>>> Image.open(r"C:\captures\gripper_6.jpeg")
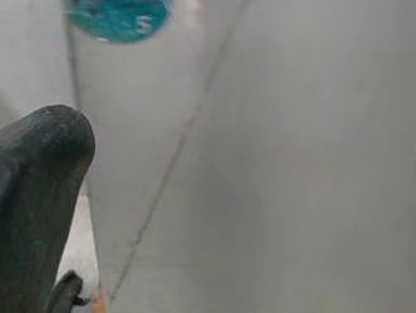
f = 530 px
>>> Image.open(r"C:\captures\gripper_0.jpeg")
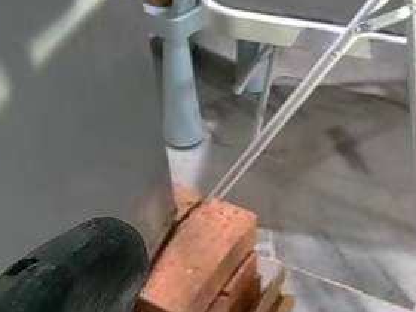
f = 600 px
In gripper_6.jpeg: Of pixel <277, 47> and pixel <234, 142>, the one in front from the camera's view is pixel <277, 47>.
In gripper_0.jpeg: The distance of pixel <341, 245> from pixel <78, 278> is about 1048 mm.
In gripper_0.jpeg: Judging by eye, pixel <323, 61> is 884 mm from the camera.
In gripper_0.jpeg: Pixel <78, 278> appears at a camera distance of 80 mm.
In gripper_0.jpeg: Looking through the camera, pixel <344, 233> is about 1105 mm away.
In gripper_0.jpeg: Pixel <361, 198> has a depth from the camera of 1170 mm.
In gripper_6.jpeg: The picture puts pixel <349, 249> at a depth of 523 mm.
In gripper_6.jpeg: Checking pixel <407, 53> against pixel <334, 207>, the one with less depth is pixel <407, 53>.
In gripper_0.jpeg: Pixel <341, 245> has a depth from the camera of 1084 mm.
